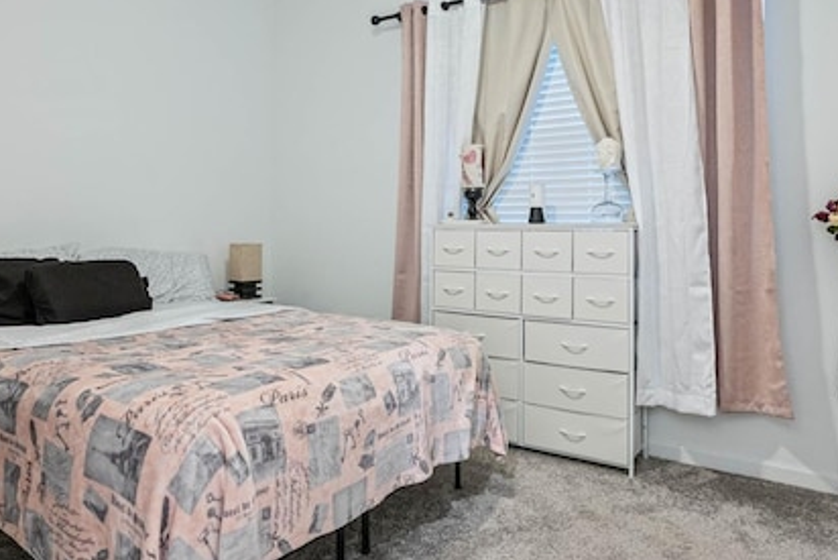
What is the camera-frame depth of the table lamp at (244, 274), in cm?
405.9
